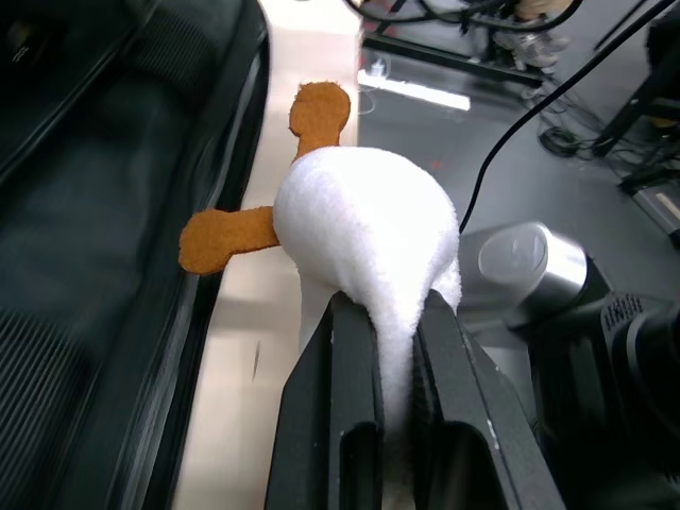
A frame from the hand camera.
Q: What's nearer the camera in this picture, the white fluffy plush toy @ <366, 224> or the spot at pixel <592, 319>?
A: white fluffy plush toy @ <366, 224>
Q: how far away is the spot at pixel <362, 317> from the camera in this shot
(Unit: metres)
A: 0.072
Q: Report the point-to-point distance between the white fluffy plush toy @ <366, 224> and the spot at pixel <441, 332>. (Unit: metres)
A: 0.023
